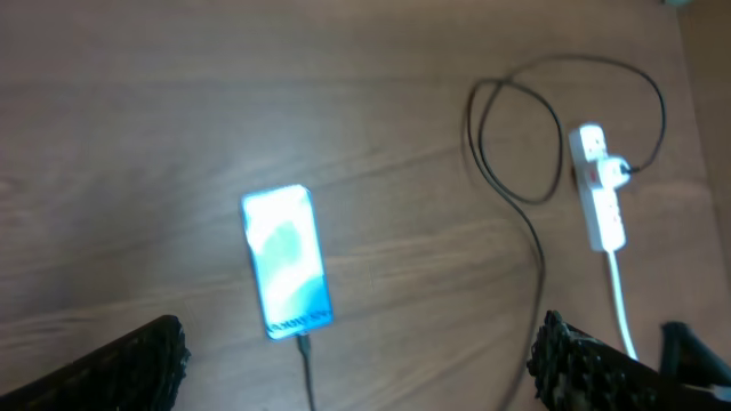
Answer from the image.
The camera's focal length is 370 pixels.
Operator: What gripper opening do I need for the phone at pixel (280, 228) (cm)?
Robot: 7.4cm
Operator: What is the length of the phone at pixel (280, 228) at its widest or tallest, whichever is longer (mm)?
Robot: 160mm
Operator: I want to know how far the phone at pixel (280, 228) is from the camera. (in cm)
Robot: 40.8cm
